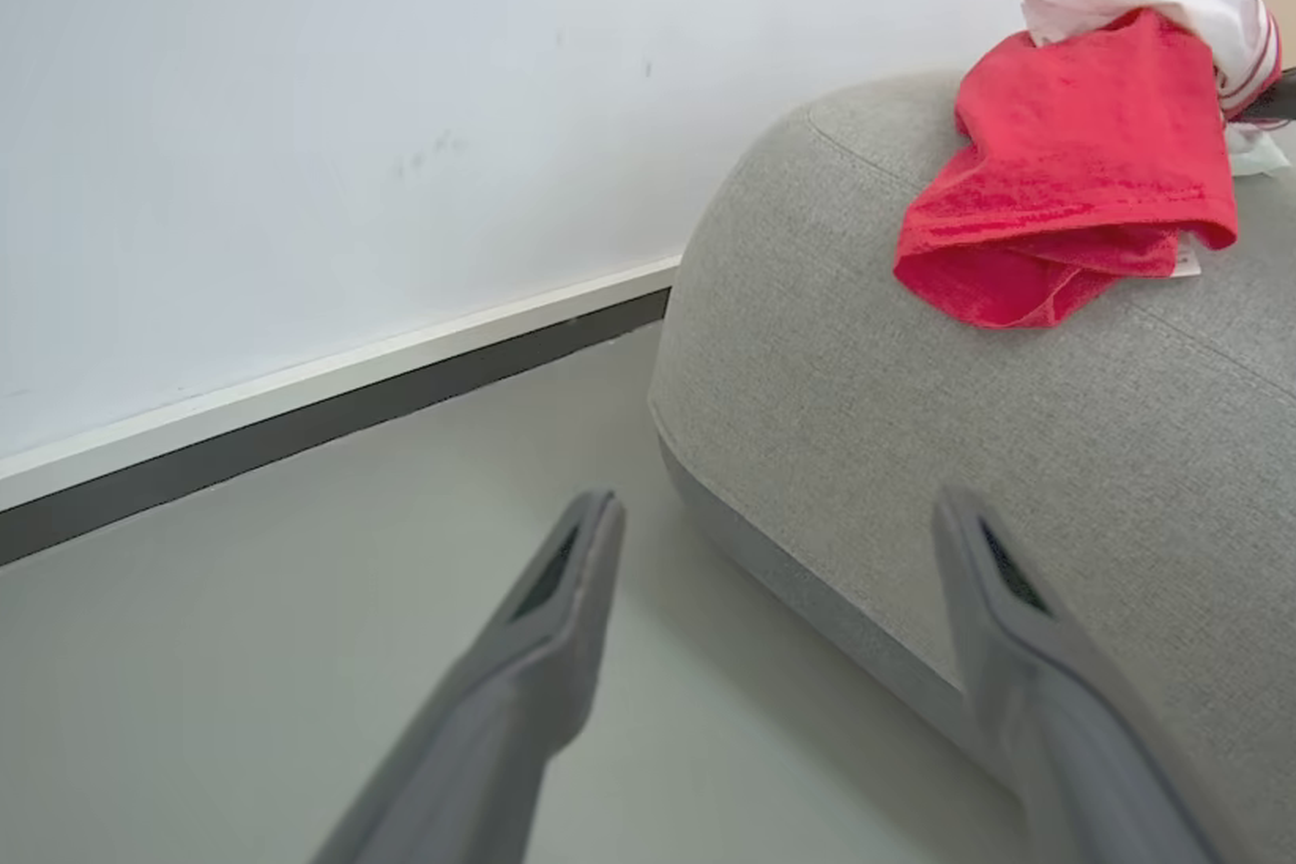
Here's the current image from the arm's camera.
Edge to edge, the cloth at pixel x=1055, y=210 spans 131 mm.
